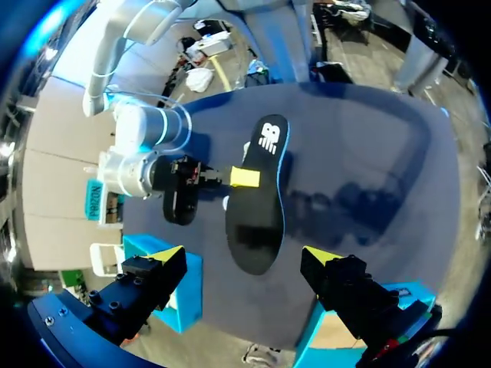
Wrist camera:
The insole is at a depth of 225 millimeters.
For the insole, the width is 75 millimeters.
